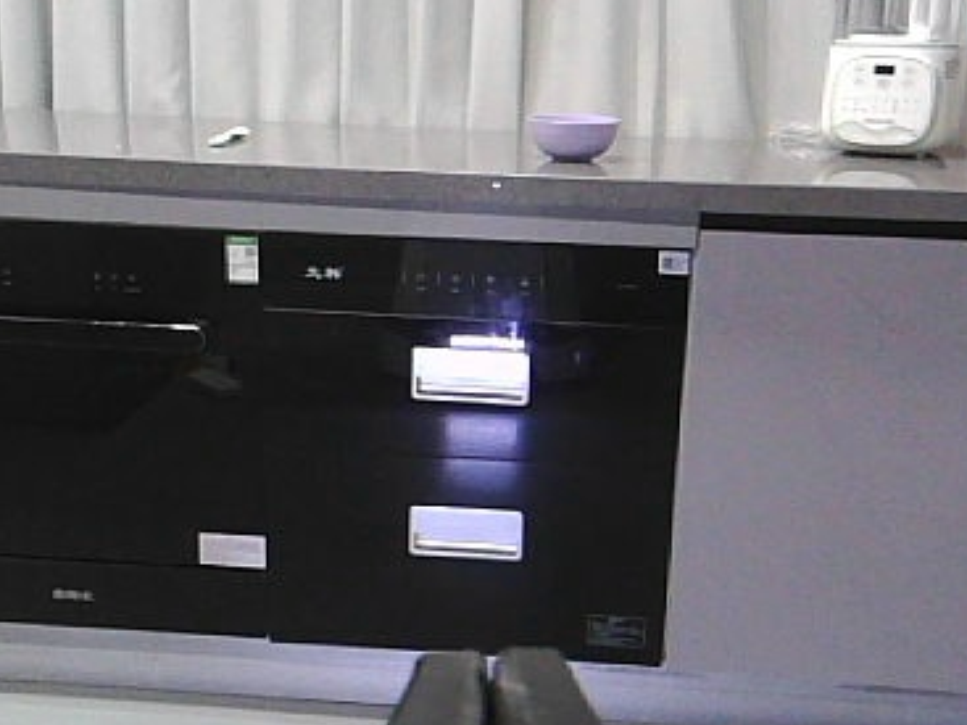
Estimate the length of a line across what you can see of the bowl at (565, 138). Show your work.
Physical size ~ 11.4 cm
Edge pixels: (533, 138), (615, 138)
Size in pixels = 615 - 533 = 82 px
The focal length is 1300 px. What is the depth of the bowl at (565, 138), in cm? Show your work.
Depth = focal length * physical size / size in pixels = 1300 * 11.4 / 82 = 180.7 cm
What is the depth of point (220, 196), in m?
1.741
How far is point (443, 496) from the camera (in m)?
1.848
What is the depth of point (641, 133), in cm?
227.0
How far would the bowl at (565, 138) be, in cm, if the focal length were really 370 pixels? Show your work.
Depth = focal length * physical size / size in pixels = 370 * 11.4 / 82 = 51.4 cm
